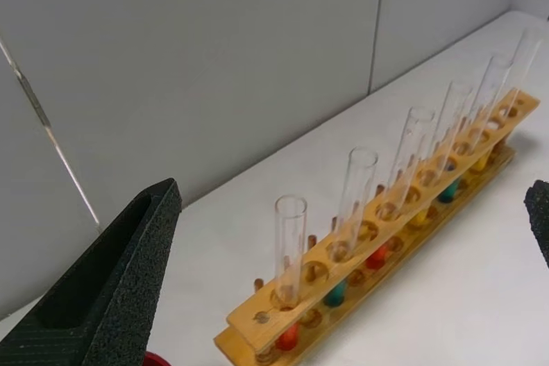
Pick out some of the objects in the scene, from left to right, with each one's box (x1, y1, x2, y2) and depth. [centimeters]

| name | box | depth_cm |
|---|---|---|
| glass test tube | [275, 195, 307, 310] | 26.5 |
| glass test tube | [323, 147, 378, 307] | 29.2 |
| glass test tube | [378, 107, 434, 221] | 32.6 |

